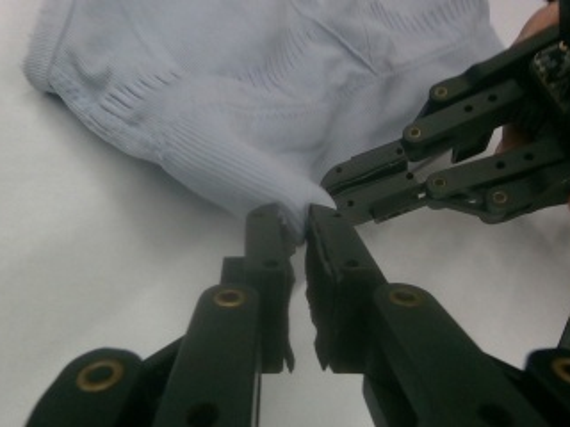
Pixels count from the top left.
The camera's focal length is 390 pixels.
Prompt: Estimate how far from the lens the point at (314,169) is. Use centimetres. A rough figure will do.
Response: 19 centimetres

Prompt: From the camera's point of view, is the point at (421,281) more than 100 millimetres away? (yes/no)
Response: yes

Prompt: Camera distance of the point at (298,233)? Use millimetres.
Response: 114 millimetres

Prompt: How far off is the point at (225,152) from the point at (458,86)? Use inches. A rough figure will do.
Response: 5 inches

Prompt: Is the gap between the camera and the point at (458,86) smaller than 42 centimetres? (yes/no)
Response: yes

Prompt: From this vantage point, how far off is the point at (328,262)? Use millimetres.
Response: 82 millimetres

